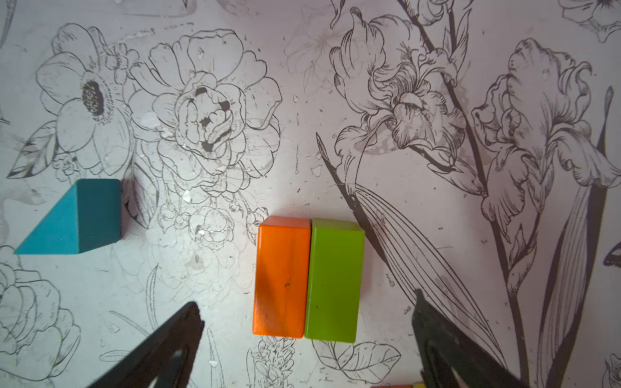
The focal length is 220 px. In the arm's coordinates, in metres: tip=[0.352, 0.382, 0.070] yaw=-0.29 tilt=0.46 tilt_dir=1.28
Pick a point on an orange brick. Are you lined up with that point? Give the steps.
Orange brick: at (281, 274)
Where the gripper would land: (306, 285)
Gap right in the image ≈ -0.014 m
Gap up in the image ≈ 0.005 m
Image right, in the arm's axes = (cos(yaw), sin(yaw)) = (cos(-0.29), sin(-0.29)) = (0.958, -0.286)
Image up, in the arm's axes = (-sin(yaw), cos(yaw)) = (0.286, 0.958)
Move = gap right · image right + gap up · image up = -0.014 · (0.958, -0.286) + 0.005 · (0.286, 0.958) = (-0.012, 0.009) m
Target = tip + move = (0.352, 0.382) + (-0.012, 0.009) = (0.340, 0.391) m
Length of the move = √((-0.012)² + 0.009²) = 0.015 m
Lined up (within 0.02 m)? 0.015 < 0.02, so yes
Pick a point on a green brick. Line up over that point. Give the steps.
Green brick: at (334, 279)
Where the gripper would land: (306, 285)
Gap right in the image ≈ 0.016 m
Gap up in the image ≈ 0.003 m
Image right, in the arm's axes = (cos(yaw), sin(yaw)) = (cos(-0.29), sin(-0.29)) = (0.958, -0.286)
Image up, in the arm's axes = (-sin(yaw), cos(yaw)) = (0.286, 0.958)
Move = gap right · image right + gap up · image up = 0.016 · (0.958, -0.286) + 0.003 · (0.286, 0.958) = (0.016, -0.002) m
Target = tip + move = (0.352, 0.382) + (0.016, -0.002) = (0.368, 0.380) m
Length of the move = √(0.016² + (-0.002)²) = 0.016 m
Lined up before moving (within 0.02 m)? 0.016 < 0.02, so yes
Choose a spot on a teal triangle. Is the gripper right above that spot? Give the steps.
Teal triangle: at (73, 218)
Where the gripper would land: (306, 285)
Gap right in the image ≈ -0.133 m
Gap up in the image ≈ 0.033 m
Image right, in the arm's axes = (cos(yaw), sin(yaw)) = (cos(-0.29), sin(-0.29)) = (0.958, -0.286)
Image up, in the arm's axes = (-sin(yaw), cos(yaw)) = (0.286, 0.958)
Move = gap right · image right + gap up · image up = -0.133 · (0.958, -0.286) + 0.033 · (0.286, 0.958) = (-0.118, 0.070) m
Target = tip + move = (0.352, 0.382) + (-0.118, 0.070) = (0.234, 0.452) m
Length of the move = √((-0.118)² + 0.070²) = 0.137 m
Lined up (within 0.02 m)? 0.137 ≥ 0.02, so no
